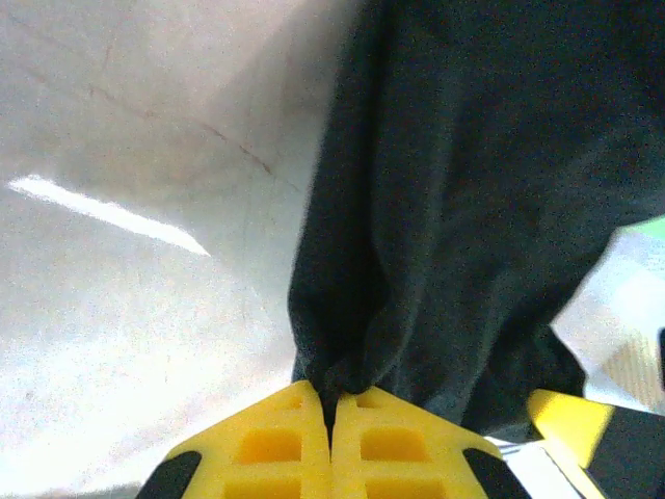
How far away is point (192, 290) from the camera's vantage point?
5.07 inches

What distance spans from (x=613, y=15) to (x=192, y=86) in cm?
14.1

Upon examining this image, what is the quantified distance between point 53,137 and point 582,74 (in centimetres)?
16.7

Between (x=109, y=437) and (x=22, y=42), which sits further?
(x=109, y=437)

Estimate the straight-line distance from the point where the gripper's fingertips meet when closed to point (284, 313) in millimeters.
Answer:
69

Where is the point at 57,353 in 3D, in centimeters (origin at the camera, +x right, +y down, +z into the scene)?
(-7.8, 3.0, 11.8)

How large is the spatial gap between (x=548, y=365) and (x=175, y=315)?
0.690ft

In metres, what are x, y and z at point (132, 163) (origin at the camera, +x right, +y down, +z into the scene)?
(-0.046, -0.021, 0.097)

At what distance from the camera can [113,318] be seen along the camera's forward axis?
120 millimetres

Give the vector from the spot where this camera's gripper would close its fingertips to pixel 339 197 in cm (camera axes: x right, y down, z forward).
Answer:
(0.3, -4.9, 1.5)

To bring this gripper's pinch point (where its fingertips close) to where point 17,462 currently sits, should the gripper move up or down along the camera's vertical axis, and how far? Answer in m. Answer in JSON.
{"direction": "down", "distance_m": 0.035}

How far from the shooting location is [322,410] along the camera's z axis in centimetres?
7.6

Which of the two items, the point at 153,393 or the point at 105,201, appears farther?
the point at 153,393

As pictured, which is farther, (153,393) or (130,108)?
(153,393)

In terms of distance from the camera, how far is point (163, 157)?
0.099m

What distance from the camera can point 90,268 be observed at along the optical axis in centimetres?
10.7

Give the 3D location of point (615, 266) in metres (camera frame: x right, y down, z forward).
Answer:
(0.249, 0.014, 0.347)

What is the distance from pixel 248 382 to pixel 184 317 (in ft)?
0.180

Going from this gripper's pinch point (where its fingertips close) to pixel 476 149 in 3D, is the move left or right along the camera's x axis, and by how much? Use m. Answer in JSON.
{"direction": "right", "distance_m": 0.053}

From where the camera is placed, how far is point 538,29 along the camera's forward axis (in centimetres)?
12.7

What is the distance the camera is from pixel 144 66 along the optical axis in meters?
0.086

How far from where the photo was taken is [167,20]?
0.273ft

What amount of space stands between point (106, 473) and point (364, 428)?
0.481 feet

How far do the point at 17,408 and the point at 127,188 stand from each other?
8.0 centimetres

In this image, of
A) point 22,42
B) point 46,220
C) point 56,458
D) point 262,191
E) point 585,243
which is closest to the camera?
point 22,42

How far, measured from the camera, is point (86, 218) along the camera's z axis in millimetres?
99

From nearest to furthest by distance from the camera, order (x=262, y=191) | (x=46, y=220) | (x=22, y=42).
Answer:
(x=22, y=42) < (x=46, y=220) < (x=262, y=191)
